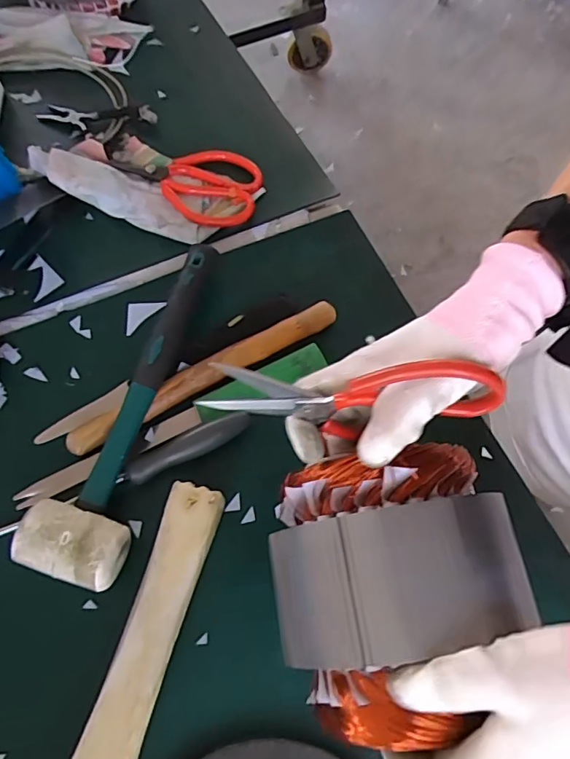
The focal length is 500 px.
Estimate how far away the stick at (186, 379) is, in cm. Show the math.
Edge pixels: (66, 447), (333, 308)
Actual span ≈ 25.7 cm
Span in pixels = √((333 − 66)² + (447 − 308)²) = 301 px
Distance from the camera = focal length × actual span / span in pixels = 500 × 25.7 / 301 = 42.7 cm
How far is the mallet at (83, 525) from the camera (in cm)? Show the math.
Edge pixels: (217, 253), (54, 579)
Actual span ≈ 29.3 cm
Span in pixels = √((217 − 54)² + (579 − 253)²) = 364 px
Distance from the camera = focal length × actual span / span in pixels = 500 × 29.3 / 364 = 40.2 cm
